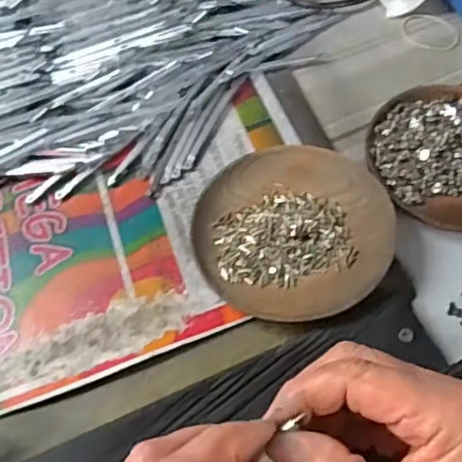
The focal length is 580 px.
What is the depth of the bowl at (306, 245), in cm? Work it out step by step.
Endpoints: (190, 233), (397, 233)
True size: about 12.4 cm
Size in pixels = 397 - 190 = 207 px
Distance = focal length * true size / size in pixels = 580 * 12.4 / 207 = 34.7 cm
